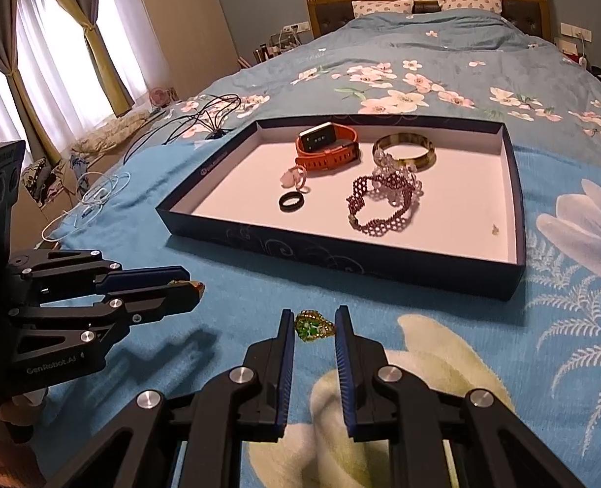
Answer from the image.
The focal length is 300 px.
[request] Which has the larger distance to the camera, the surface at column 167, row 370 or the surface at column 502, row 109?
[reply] the surface at column 502, row 109
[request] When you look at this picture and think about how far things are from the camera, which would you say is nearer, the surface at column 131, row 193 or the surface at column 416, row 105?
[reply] the surface at column 131, row 193
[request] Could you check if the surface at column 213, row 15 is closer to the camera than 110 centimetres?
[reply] no
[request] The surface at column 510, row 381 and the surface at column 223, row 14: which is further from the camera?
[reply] the surface at column 223, row 14
